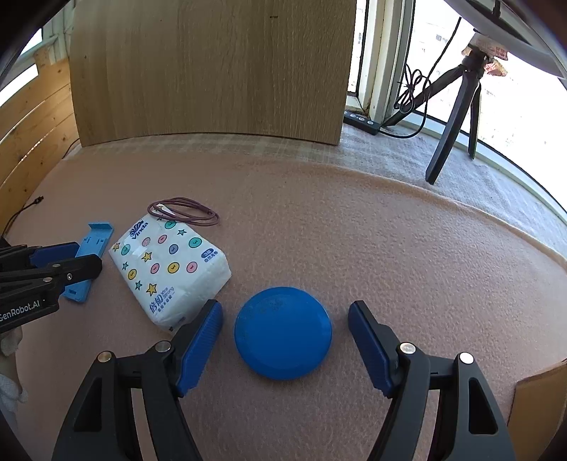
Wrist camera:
Compute the depth of the blue disc at (283, 332) in camera coordinates. -> about 0.103 m
Camera-to-pixel (218, 369) range? -> about 0.102 m
The blue disc at (283, 332) from pixel (218, 369), distance? -> about 0.043 m
Which of these two is further from the camera: pixel (132, 310), pixel (330, 143)? -> pixel (330, 143)
At what distance from the camera does pixel (175, 146) appear? -> about 0.235 m
Which is the more faraway one, pixel (400, 256) or pixel (380, 92)? -> pixel (380, 92)
Looking at this photo, what's the depth of pixel (284, 245)? -> about 0.148 m
